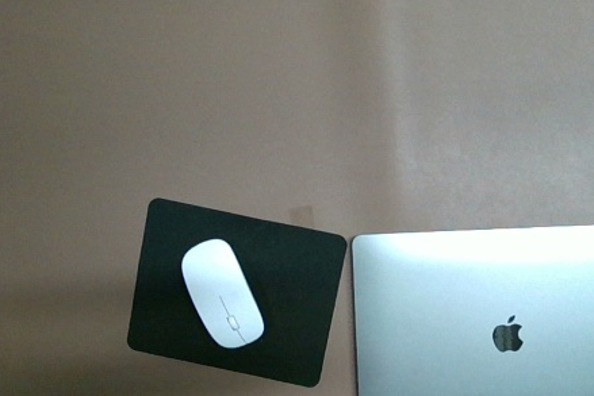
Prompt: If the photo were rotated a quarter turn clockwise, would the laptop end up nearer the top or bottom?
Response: bottom

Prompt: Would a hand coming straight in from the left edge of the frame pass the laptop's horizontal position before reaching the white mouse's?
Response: no

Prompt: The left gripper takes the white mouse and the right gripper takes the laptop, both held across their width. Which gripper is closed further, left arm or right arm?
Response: left arm

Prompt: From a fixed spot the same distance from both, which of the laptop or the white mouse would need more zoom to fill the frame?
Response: the white mouse

